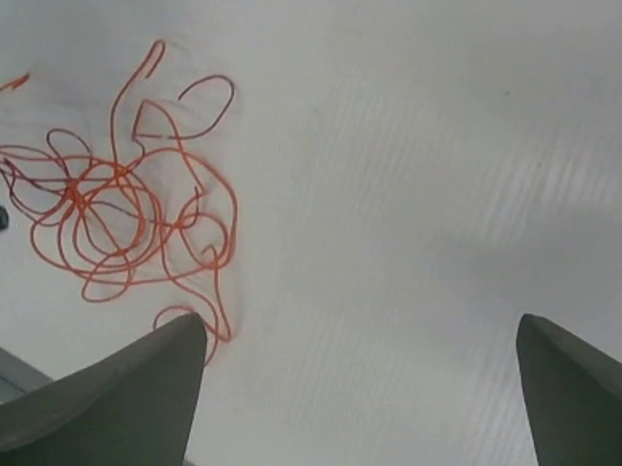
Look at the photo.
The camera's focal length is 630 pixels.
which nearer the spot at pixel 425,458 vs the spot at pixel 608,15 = The spot at pixel 608,15.
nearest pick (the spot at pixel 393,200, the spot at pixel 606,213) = The spot at pixel 606,213.
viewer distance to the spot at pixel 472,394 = 30.3 centimeters.
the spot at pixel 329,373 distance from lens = 33.9 centimeters.
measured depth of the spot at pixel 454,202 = 30.3 centimeters.
